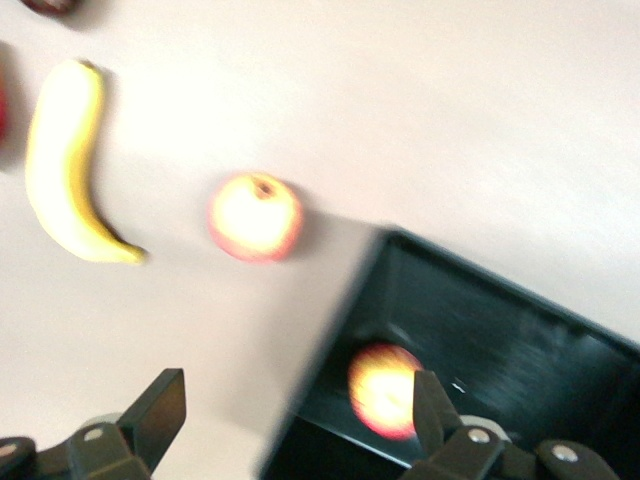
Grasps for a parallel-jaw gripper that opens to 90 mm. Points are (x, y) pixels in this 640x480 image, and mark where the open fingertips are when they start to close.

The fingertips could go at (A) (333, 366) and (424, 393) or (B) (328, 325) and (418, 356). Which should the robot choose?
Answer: A

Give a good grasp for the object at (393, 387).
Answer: [[341, 388], [415, 379]]

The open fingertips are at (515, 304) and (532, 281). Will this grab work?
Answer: Yes

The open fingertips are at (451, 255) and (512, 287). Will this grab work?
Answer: No

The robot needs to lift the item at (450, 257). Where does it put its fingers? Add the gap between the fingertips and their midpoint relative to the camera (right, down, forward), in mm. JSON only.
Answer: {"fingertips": [[490, 295], [506, 266]], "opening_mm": 31, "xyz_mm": [169, 36, 373]}

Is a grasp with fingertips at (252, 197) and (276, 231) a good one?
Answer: No

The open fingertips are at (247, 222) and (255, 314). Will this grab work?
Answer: No

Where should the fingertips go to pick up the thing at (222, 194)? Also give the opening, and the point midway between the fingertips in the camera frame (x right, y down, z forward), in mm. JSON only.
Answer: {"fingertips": [[241, 169], [277, 265]], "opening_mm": 90, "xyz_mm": [-56, -23, 342]}

